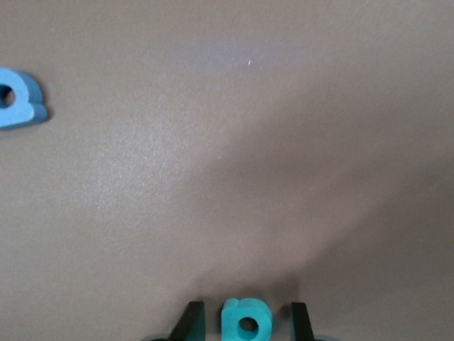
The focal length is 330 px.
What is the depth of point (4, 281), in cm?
15.9
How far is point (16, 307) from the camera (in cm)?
16.1
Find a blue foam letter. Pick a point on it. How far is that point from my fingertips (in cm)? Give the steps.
Where the fingertips would meet: at (249, 321), depth ≈ 16.4 cm
Blue foam letter: at (18, 99), depth ≈ 13.8 cm
Forward = object depth - fingertip depth = 13.8 - 16.4 = -2.6 cm
Right of the fingertips ≈ -9.7 cm
Down from the fingertips ≈ -10.4 cm
Total distance = √(forward² + right² + down²) = √((-2.6)² + (-9.7)² + (-10.4)²) = 14.5 cm
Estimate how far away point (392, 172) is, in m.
0.153
